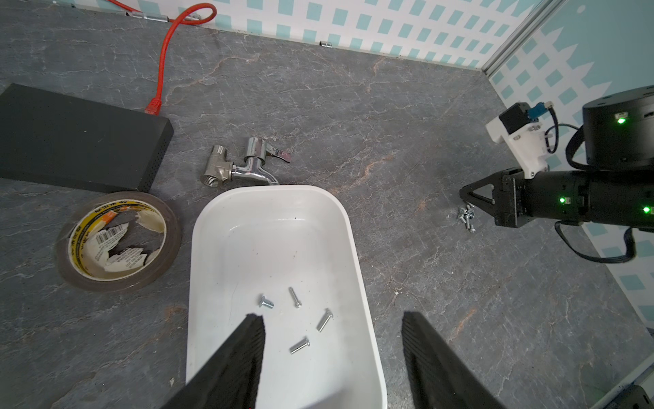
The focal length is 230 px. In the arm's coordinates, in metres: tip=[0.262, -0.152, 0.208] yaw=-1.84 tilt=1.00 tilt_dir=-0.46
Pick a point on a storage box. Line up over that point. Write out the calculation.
Storage box: pixel (219, 241)
Going straight down, the gripper lands at: (280, 330)
Gap right in the picture ≈ -0.081 m
Gap up in the picture ≈ 0.088 m
Picture right, in the arm's axes = (cos(yaw), sin(yaw)) = (cos(-1.84), sin(-1.84)) = (-0.266, -0.964)
Picture up, in the arm's axes = (-sin(yaw), cos(yaw)) = (0.964, -0.266)
Move = gap right × picture right + gap up × picture up = -0.081 × (-0.266, -0.964) + 0.088 × (0.964, -0.266) = (0.106, 0.055) m
New position = tip + move = (0.262, -0.152) + (0.106, 0.055) = (0.368, -0.097) m
Length of the move = √(0.106² + 0.055²) = 0.119 m
Lined up already (within 0.02 m)? 0.119 ≥ 0.02, so no
